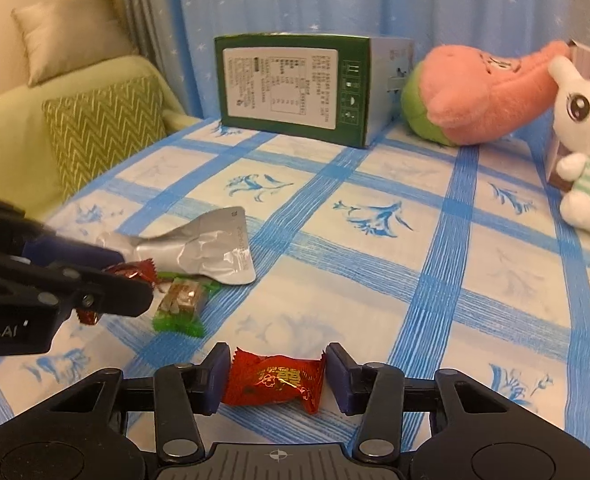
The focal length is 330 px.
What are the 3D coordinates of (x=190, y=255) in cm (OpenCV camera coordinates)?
(-6.6, 0.9, 20.6)

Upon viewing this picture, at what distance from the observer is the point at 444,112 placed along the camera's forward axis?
1.001 ft

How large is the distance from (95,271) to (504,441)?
0.141 meters

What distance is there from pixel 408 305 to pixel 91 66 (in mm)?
1263

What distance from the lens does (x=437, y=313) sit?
0.600ft

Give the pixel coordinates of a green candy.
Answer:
(180, 306)

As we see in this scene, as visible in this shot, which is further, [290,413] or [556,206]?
[556,206]

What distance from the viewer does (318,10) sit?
25.12 inches

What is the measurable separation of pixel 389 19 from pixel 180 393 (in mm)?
755

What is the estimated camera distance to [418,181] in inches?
11.96

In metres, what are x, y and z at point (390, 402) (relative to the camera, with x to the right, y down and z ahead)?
(0.024, 0.038, 0.072)

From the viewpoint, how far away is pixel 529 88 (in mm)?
286

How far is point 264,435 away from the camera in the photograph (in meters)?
0.133

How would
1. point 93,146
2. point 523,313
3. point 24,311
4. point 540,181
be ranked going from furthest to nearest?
point 93,146
point 540,181
point 523,313
point 24,311

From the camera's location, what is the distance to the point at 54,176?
0.891 meters

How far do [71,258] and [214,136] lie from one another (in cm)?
30.4

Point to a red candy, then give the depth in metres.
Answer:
(273, 380), 0.138 metres

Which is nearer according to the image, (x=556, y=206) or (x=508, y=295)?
(x=508, y=295)

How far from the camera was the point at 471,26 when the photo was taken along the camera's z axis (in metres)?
0.471
